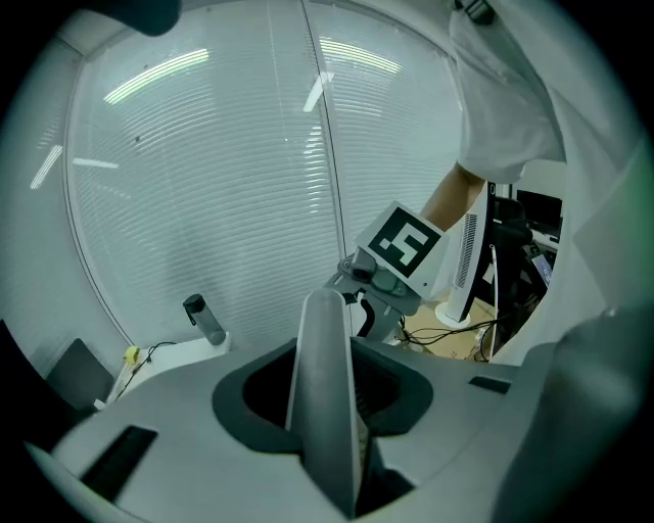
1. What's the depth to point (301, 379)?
Around 3.0 in
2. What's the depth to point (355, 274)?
Around 6.4 in
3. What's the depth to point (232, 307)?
Around 22.2 in
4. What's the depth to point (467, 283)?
Around 28.1 in
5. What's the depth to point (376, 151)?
Around 22.1 in
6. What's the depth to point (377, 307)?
Around 6.4 in
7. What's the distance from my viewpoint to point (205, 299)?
Around 20.3 in
